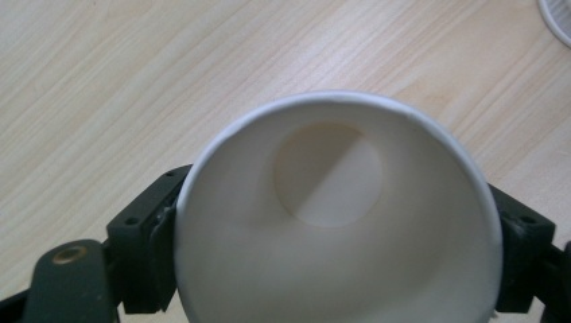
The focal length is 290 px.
**Question:** Which has the larger depth value, the spot at pixel (523, 236) or the spot at pixel (86, 127)?
**Answer:** the spot at pixel (86, 127)

**Question:** How much distance separates the camera from the cup at pixel (337, 216)? I need it in cm.
**Answer:** 15.6 cm

**Question:** Determine whether the spot at pixel (101, 23) is located at a distance greater than 40 cm from the camera.
**Answer:** no

